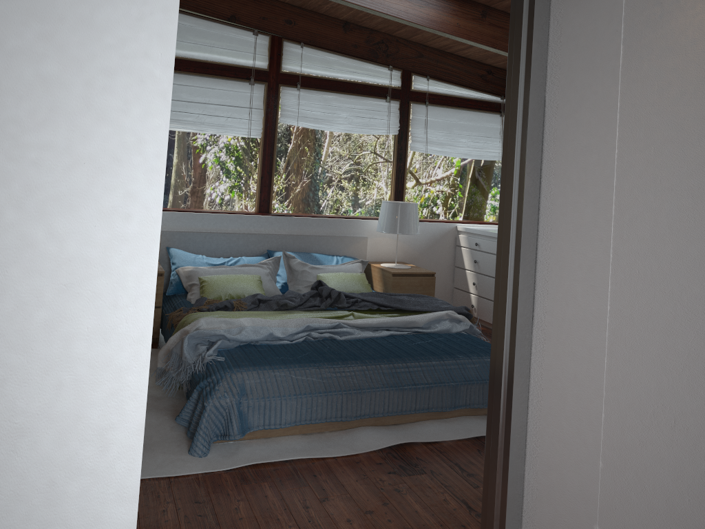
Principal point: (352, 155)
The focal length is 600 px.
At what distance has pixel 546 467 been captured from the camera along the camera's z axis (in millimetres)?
1389

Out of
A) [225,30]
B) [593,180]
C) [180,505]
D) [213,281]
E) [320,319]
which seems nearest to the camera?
[593,180]

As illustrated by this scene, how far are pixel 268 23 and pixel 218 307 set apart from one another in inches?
108

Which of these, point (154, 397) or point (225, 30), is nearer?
point (154, 397)

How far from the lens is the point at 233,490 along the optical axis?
2406 mm

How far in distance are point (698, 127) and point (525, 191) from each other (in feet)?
1.44

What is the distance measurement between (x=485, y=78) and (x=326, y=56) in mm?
1854

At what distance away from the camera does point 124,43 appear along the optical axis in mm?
553

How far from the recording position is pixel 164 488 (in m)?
2.39

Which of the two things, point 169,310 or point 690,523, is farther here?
point 169,310

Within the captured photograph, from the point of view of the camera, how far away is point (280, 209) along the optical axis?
552 centimetres

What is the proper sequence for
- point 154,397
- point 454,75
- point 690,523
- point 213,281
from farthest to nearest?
point 454,75 > point 213,281 > point 154,397 > point 690,523

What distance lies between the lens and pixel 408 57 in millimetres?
6100

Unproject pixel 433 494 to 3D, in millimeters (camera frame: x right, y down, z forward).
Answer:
(334, 1398, 2481)

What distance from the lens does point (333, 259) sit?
5.36m

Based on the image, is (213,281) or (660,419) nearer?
(660,419)

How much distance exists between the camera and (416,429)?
3.09 m

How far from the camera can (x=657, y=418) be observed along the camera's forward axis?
1.13 meters

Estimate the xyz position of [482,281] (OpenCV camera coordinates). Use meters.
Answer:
(1.22, 1.18, 5.62)

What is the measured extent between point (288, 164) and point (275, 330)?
2.25 m

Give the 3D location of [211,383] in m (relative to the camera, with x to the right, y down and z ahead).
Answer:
(-0.68, 1.10, 2.90)

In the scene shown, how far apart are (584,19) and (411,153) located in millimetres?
4684

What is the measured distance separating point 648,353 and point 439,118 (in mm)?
5066
